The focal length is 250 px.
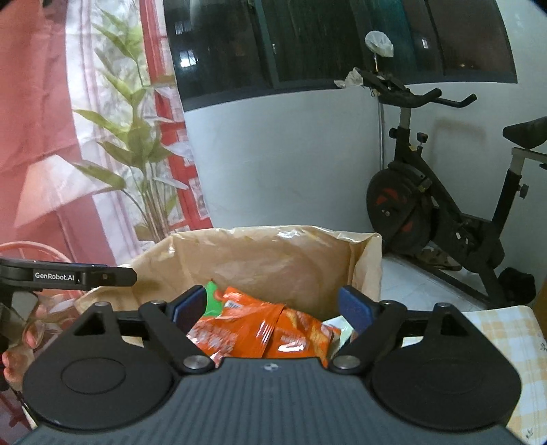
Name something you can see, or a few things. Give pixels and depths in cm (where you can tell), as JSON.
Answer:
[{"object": "green packet", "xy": [214, 302]}, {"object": "orange chip bag", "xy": [259, 334]}, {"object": "bike", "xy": [441, 212], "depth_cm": 98.3}]

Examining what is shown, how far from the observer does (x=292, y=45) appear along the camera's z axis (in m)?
1.223

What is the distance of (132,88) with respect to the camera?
57.1 centimetres

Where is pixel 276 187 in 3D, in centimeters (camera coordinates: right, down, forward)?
(2.7, -19.2, 126.2)

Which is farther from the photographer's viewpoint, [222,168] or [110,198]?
[222,168]

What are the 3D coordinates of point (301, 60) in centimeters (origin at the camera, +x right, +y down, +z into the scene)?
(17.6, -97.1, 126.1)

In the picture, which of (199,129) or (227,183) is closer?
(199,129)

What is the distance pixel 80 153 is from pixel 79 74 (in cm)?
21.6

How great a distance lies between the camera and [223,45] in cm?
110.6

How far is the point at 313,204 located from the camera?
1.375m

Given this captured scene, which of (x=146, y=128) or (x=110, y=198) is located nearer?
(x=110, y=198)

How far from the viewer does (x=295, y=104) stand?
1194 mm

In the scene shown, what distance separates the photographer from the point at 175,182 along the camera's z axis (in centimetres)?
75.5

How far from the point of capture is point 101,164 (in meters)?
0.529

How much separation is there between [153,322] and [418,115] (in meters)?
1.507

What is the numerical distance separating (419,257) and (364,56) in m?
1.328

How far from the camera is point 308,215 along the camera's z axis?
138.2 cm

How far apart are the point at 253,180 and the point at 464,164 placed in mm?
1080
